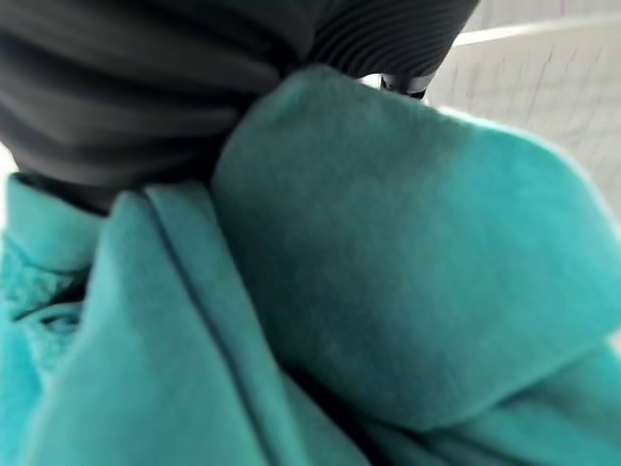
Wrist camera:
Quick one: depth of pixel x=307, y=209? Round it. 8 centimeters
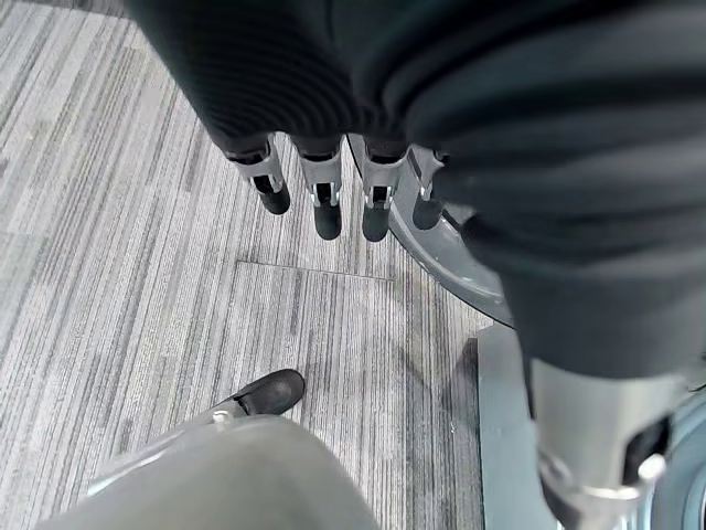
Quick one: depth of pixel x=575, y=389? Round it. 7 centimeters
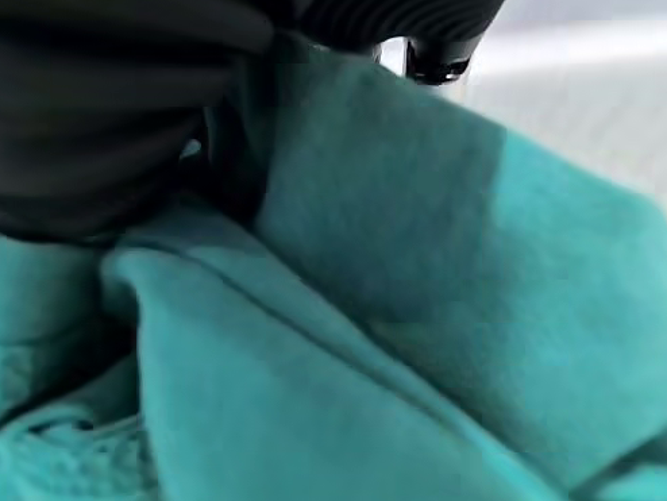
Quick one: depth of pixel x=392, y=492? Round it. 6 centimeters
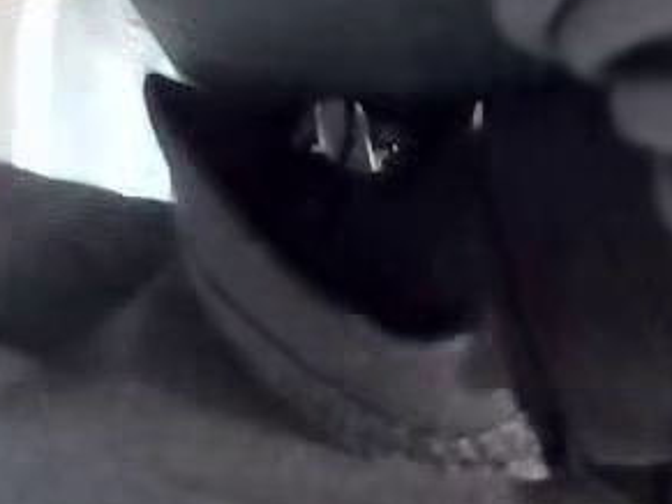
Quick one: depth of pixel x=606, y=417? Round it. 8 centimeters
